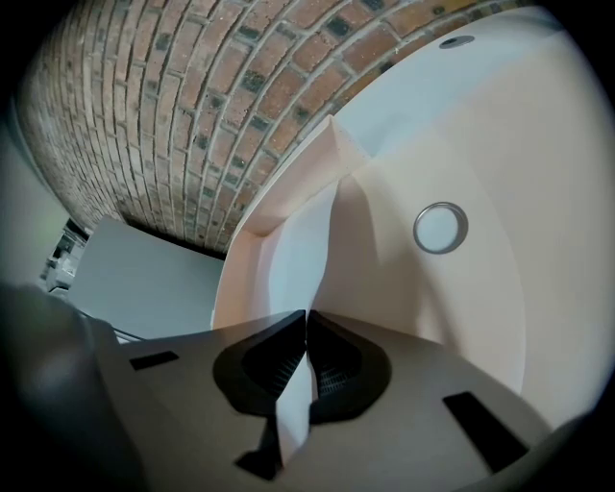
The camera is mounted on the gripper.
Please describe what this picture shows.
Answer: A wide-angle view shows a gripper with dark fingers at a thin, pale piece of material, with a large pale surface bearing round fittings and a brick surface beyond.
How far is the point at pixel (300, 252) located from the round metal snap at pixel (441, 228)? In cm, please. A rough figure will do.
Answer: approx 12 cm
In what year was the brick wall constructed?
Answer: The photo cannot show that.
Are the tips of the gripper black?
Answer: Yes, they are black.
